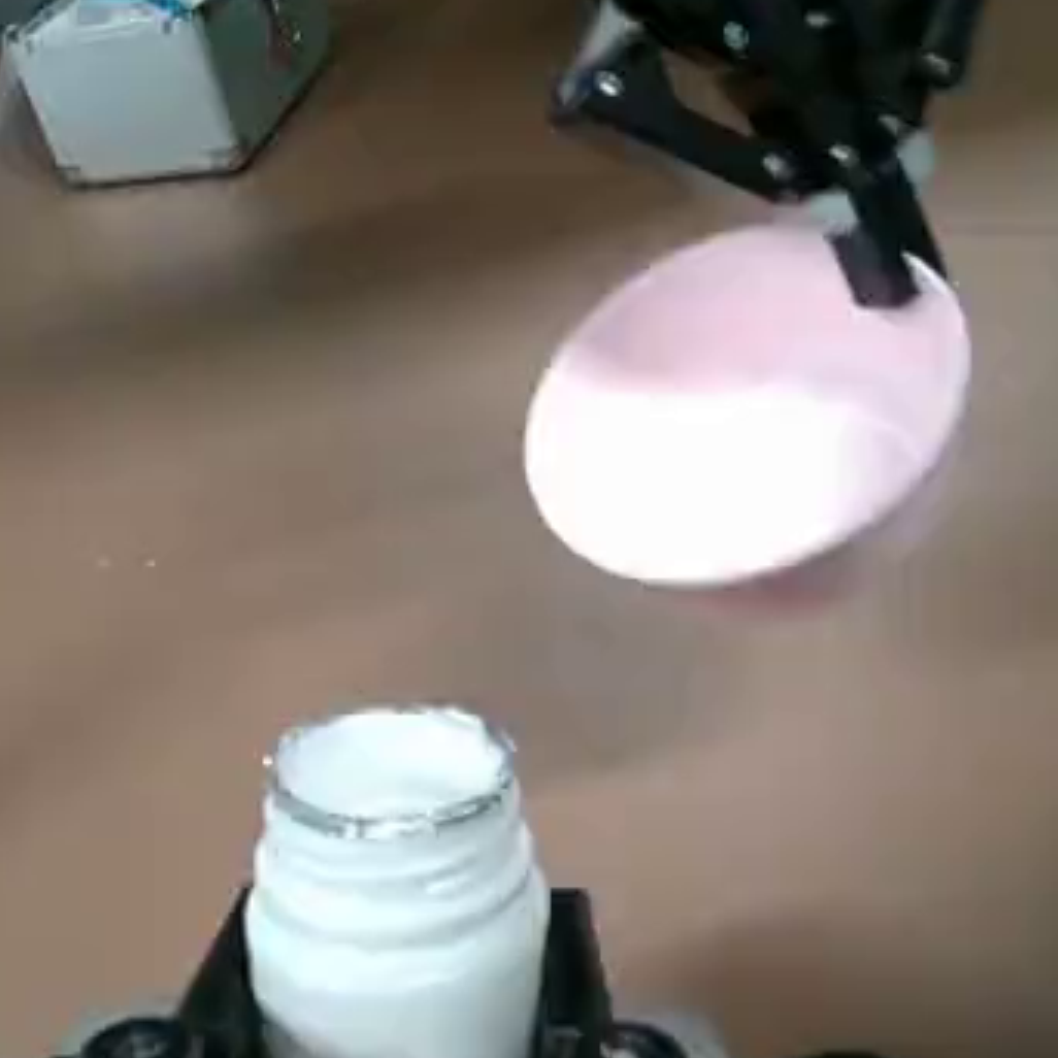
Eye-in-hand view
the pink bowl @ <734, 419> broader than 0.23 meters No
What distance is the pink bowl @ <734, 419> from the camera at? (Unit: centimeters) 34.7 centimeters
